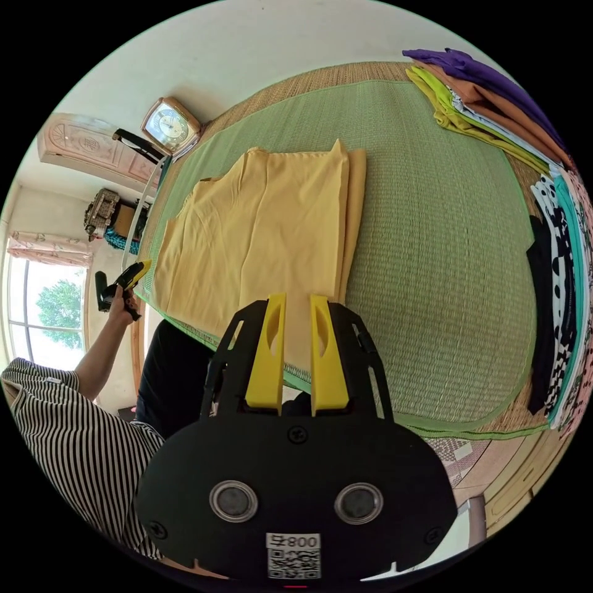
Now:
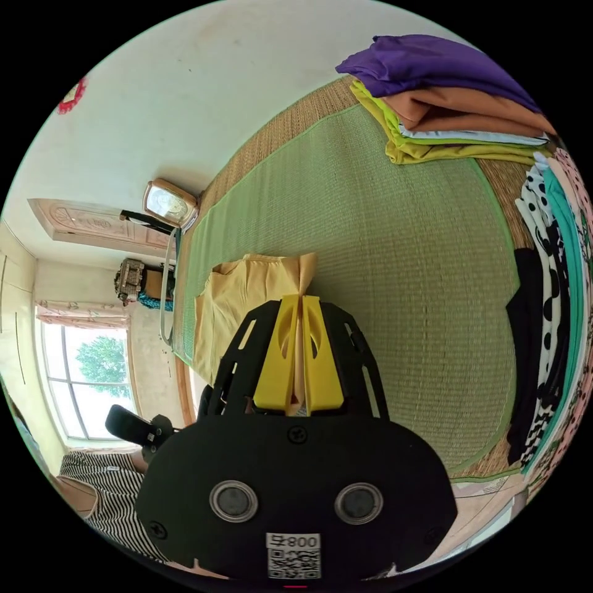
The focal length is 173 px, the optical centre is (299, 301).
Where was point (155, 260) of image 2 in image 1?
[132, 195]
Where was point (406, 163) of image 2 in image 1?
[450, 129]
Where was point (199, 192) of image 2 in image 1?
[206, 121]
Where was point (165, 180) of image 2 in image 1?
[177, 100]
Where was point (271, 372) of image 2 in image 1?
moved
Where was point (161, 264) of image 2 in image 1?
[136, 200]
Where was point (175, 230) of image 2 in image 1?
[165, 159]
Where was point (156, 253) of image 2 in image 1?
[135, 186]
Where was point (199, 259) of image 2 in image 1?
[187, 181]
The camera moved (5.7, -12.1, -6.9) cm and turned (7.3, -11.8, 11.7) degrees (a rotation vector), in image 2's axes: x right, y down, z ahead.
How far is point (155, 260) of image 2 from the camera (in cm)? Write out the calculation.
Same point in image 1: (132, 195)
Lens distortion: too large to triangulate
Depth: about 178.2 cm
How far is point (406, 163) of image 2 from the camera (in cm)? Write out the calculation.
Same point in image 1: (450, 129)
Lens distortion: too large to triangulate
Depth: about 18.9 cm
